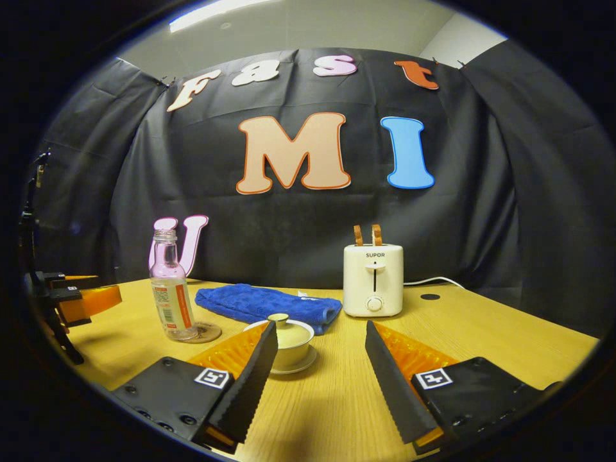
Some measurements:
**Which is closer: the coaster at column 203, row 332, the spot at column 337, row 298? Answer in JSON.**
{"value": "coaster at column 203, row 332"}

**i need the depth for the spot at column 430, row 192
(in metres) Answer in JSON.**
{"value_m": 0.581}

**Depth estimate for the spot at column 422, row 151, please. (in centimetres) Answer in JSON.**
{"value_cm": 58.7}

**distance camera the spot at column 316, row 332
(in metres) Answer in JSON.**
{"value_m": 0.320}

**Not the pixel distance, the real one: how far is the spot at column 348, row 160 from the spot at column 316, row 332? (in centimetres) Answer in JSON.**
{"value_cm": 57.3}

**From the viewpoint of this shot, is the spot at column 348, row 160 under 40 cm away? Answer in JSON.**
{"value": false}

